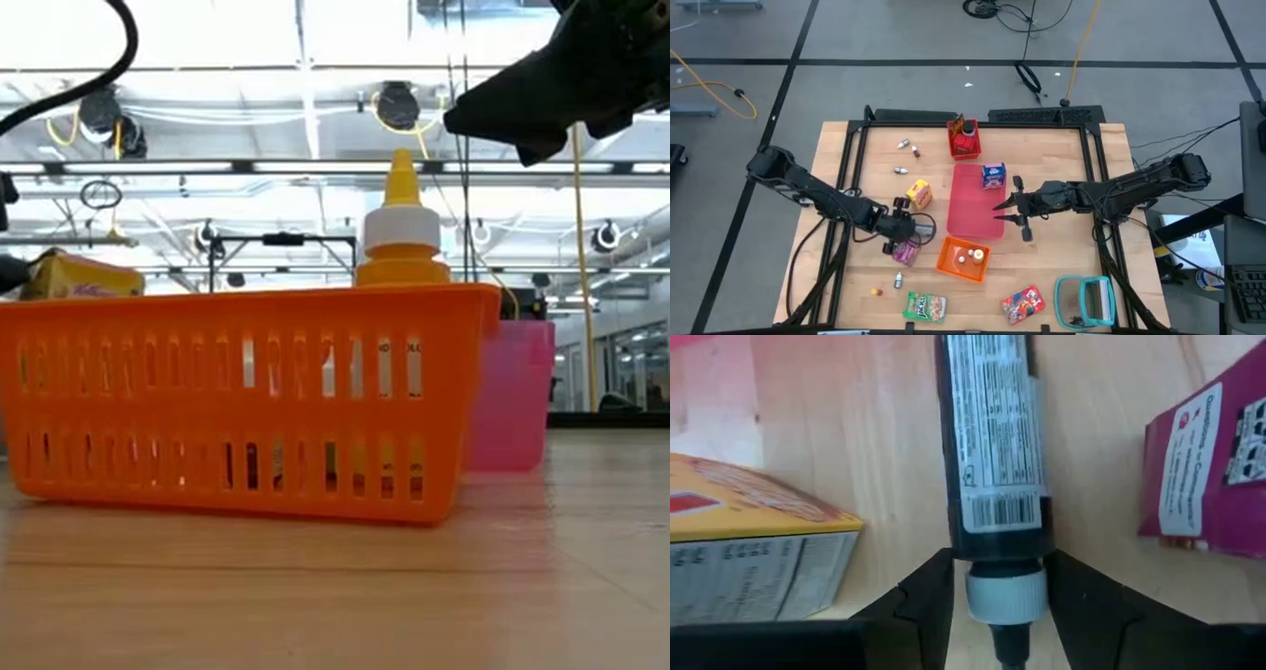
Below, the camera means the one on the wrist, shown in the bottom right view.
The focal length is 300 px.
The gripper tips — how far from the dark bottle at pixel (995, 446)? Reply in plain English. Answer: Distance is 42 mm.
